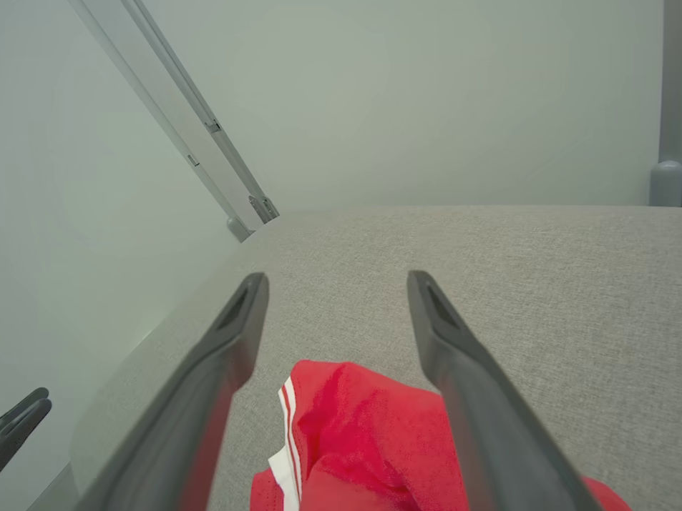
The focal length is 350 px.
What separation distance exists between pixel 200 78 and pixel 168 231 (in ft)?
1.259

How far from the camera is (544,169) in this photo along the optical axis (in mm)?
582

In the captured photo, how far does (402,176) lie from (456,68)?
0.236 metres

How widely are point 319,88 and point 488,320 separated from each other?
0.597 m

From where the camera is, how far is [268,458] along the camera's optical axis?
271 mm

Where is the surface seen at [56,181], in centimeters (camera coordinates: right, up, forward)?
(-55.1, 14.3, 64.1)

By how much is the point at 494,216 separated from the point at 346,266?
16.9 cm

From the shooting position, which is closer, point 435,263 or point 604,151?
point 435,263

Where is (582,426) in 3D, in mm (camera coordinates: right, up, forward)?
(132, -94, 193)

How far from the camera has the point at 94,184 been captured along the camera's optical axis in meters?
0.697

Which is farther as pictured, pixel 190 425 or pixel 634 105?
pixel 634 105

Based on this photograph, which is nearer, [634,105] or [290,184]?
[634,105]

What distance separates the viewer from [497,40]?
1.635 feet

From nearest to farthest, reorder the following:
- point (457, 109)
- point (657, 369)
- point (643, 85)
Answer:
point (657, 369), point (643, 85), point (457, 109)

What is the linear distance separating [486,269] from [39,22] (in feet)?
2.797

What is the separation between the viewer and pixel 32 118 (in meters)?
0.597

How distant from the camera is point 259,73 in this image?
0.743m

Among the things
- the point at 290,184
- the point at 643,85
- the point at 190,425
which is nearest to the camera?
the point at 190,425

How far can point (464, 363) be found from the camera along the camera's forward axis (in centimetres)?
7.6

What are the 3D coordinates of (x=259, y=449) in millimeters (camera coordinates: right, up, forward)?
(-66, -157, 280)

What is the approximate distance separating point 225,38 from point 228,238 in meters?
0.504

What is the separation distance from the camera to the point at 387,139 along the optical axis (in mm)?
699

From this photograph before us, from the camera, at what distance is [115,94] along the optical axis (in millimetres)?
708
